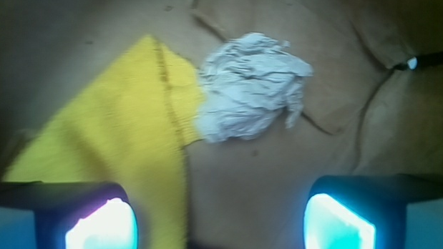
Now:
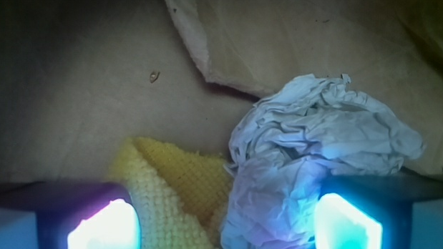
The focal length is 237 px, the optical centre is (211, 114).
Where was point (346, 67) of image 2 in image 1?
[291, 37]
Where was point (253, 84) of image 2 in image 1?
[219, 26]
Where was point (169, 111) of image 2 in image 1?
[170, 28]
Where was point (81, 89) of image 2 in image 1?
[129, 4]
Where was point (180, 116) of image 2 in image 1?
[174, 32]
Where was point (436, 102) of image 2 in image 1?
[358, 83]
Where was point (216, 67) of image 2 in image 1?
[198, 9]
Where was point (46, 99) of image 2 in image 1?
[111, 3]
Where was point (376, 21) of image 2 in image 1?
[329, 14]
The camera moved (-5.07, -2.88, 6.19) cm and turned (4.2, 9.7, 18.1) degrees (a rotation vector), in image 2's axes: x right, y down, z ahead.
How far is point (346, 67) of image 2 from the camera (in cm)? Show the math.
In image 1: (291, 37)
Lens distortion: too large to triangulate
Estimated depth ≈ 10.3 cm
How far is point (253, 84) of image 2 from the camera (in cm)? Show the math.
In image 1: (219, 26)
Lens distortion: small
With the camera's turn undone = (219, 26) rotated by (-4.2, -9.7, -18.1) degrees = (155, 52)
Disparity in x = 155 - 253 = -98 px
Pixels from centre = 155 - 211 = -56 px
Depth = (focal length * move right - pixels from centre * move ahead) / disparity = (237 * (-5.07) - (-56) * 6.19) / (-98) = (-1201.59 - (-346.64)) / (-98) = -854.95 / (-98) = 8.7 cm
